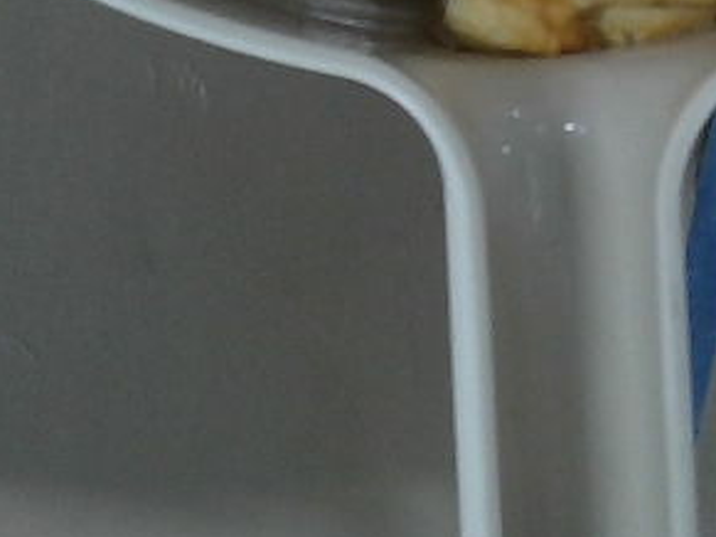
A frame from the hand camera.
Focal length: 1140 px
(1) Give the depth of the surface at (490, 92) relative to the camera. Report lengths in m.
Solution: 0.151 m
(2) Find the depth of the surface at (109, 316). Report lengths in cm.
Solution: 21.5 cm
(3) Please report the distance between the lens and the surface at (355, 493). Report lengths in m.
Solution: 0.220 m
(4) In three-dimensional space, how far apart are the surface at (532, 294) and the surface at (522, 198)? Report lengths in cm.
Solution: 1.2 cm
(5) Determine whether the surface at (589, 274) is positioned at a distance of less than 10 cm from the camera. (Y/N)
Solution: N
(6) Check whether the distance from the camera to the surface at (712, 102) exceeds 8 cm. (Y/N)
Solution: Y
